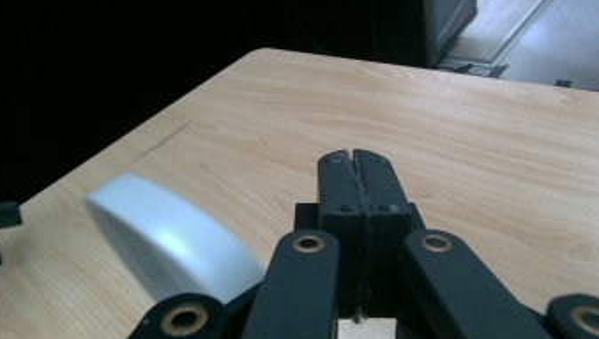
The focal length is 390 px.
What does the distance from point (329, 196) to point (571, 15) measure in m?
2.223

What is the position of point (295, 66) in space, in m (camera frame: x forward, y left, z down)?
(0.548, 0.005, -0.148)

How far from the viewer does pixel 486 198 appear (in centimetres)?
28.6

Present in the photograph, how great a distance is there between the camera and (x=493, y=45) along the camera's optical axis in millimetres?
1707

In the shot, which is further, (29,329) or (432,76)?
(432,76)

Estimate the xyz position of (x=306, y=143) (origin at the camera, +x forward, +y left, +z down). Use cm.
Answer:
(40.0, -0.8, -2.7)

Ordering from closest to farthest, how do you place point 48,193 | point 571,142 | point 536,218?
point 536,218, point 571,142, point 48,193

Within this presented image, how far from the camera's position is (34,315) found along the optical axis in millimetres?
322

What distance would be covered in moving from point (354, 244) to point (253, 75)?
509 mm

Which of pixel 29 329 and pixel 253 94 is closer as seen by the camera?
pixel 29 329

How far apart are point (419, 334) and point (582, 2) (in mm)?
2368

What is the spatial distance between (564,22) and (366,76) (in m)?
1.789

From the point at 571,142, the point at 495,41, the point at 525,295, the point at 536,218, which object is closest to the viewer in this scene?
the point at 525,295

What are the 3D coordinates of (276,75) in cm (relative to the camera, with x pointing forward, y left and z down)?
(54.0, 3.2, -13.3)

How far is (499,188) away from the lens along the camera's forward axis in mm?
290

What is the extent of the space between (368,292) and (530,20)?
7.166 feet

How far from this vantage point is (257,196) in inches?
14.14

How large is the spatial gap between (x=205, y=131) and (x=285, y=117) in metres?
0.101

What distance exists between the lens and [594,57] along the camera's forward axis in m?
1.449

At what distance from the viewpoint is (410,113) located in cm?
39.1

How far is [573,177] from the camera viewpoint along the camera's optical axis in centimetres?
27.9

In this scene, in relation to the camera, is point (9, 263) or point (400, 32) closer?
point (9, 263)

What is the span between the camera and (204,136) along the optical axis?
1.523 feet
